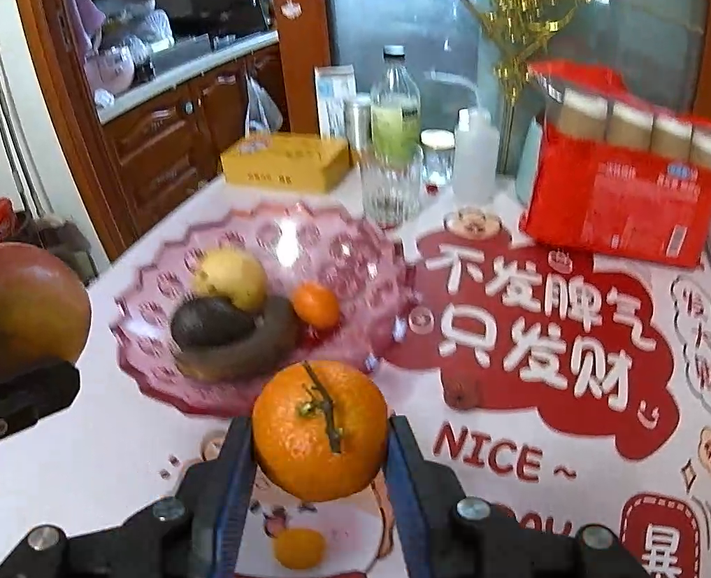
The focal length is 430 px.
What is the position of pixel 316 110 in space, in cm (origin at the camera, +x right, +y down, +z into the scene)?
(-6.5, -31.9, 71.4)

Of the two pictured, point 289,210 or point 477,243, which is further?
point 477,243

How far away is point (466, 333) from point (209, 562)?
0.38m

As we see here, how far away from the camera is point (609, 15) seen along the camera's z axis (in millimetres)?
446

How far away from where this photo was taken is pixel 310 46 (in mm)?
639

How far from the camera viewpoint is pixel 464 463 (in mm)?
314

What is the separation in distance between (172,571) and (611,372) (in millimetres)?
426

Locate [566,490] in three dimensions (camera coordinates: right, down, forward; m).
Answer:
(0.174, 0.157, 0.287)

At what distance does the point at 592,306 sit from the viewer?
43.8 cm

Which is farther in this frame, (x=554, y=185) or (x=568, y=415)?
(x=554, y=185)

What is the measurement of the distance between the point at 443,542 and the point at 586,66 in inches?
20.90

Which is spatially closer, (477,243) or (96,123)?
(477,243)

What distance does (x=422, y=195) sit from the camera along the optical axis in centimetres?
60.9

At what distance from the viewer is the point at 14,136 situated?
3.295 feet

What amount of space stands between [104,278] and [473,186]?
524 mm

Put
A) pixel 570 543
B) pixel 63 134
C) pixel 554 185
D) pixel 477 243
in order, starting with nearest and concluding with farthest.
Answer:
pixel 570 543 < pixel 554 185 < pixel 477 243 < pixel 63 134

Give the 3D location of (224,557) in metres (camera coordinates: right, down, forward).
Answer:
(-0.025, 0.052, 0.069)

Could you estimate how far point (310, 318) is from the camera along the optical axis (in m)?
0.39

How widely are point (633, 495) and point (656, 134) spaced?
1.304ft

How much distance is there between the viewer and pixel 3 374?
9.6cm

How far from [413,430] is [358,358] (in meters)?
0.08

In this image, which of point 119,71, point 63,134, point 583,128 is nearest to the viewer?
point 583,128

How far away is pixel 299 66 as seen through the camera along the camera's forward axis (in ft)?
2.20
